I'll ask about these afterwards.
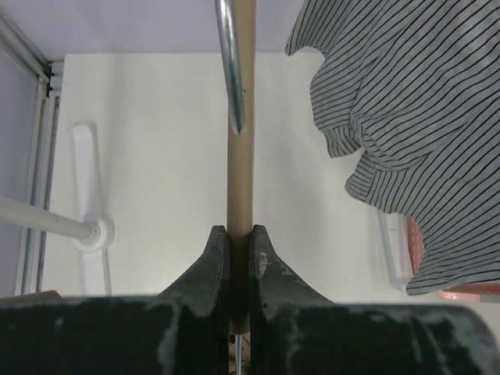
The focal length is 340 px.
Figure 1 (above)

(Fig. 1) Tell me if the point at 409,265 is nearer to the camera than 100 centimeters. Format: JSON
{"answer": true}
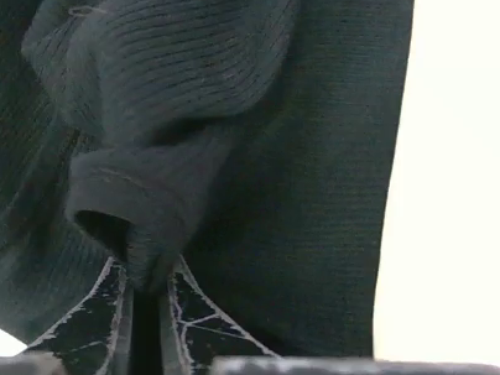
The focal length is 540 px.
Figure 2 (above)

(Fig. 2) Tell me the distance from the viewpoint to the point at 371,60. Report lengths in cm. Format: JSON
{"answer_cm": 15.1}
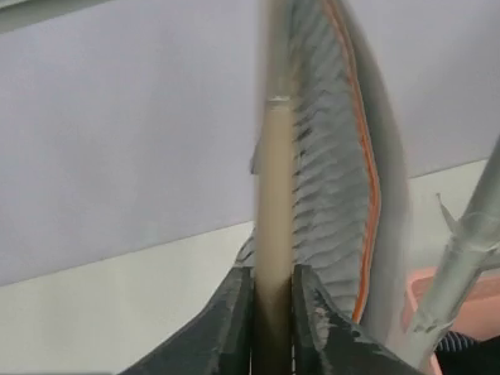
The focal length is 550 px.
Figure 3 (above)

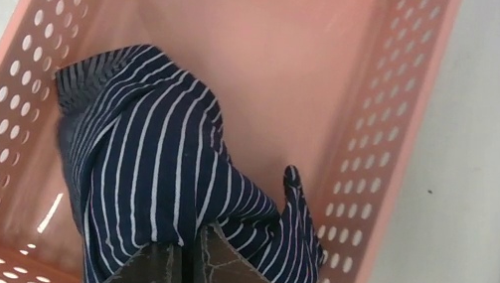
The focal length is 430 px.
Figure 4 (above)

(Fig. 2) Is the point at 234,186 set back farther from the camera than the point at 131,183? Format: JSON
{"answer": true}
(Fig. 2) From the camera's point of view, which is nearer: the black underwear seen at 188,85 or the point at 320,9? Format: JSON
{"answer": "black underwear seen at 188,85"}
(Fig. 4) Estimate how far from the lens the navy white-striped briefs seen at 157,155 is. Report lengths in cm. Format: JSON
{"answer_cm": 13.8}
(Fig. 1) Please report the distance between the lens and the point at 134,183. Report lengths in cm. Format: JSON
{"answer_cm": 56.0}
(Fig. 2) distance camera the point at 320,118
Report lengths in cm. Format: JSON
{"answer_cm": 15.1}
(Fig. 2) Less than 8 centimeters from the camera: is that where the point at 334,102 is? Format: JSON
{"answer": false}
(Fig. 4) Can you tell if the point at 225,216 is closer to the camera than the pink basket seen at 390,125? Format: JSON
{"answer": true}
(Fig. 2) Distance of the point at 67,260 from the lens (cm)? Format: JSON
{"answer_cm": 14.2}
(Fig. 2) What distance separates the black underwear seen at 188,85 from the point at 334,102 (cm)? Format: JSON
{"answer_cm": 4.6}
